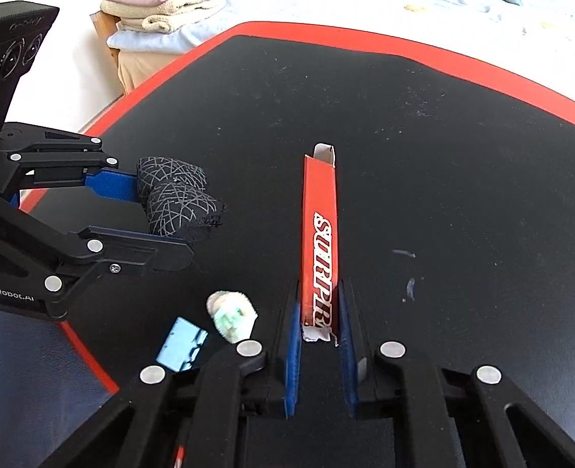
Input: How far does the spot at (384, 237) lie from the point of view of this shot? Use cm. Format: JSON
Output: {"estimate_cm": 20}
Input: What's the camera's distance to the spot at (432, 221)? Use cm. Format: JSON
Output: {"estimate_cm": 20}
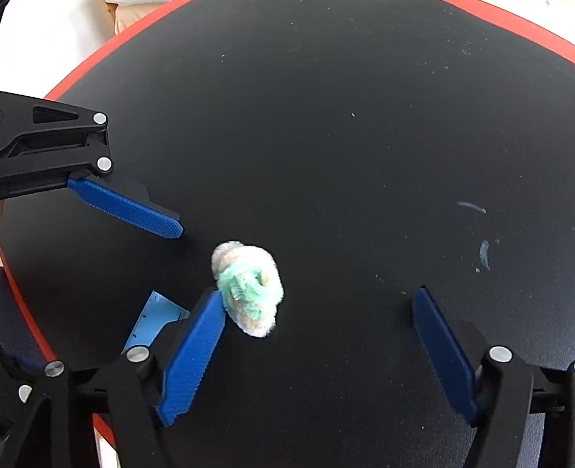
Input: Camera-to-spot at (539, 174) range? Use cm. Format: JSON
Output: {"estimate_cm": 14}
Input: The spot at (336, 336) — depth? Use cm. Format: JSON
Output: {"estimate_cm": 12}
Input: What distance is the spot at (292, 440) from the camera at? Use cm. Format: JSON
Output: {"estimate_cm": 10}
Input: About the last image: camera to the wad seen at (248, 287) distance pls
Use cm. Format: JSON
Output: {"estimate_cm": 11}
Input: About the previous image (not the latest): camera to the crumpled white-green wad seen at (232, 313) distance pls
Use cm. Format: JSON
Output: {"estimate_cm": 17}
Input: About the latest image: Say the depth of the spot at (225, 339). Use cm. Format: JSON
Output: {"estimate_cm": 12}
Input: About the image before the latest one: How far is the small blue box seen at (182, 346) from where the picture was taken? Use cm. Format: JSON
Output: {"estimate_cm": 17}
